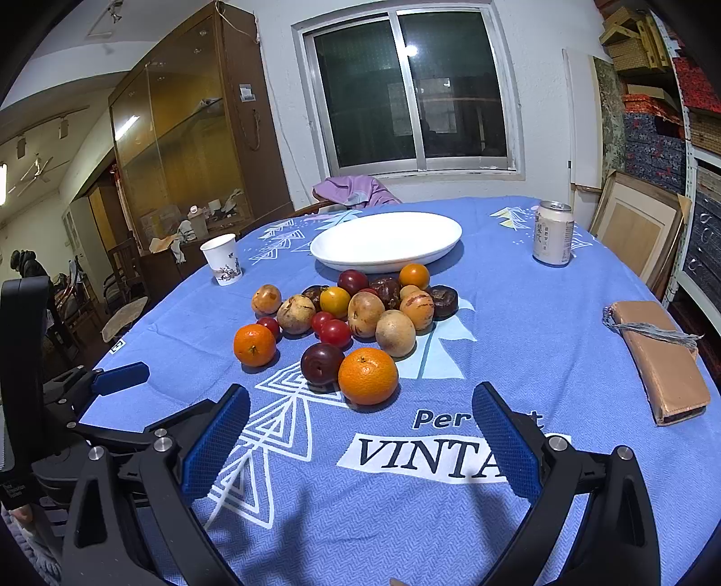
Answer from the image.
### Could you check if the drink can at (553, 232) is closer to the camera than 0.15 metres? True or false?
False

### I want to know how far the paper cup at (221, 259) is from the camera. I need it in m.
0.460

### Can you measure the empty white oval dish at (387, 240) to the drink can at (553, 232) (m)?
0.294

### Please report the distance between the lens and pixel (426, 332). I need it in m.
0.284

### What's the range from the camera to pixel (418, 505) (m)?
0.135

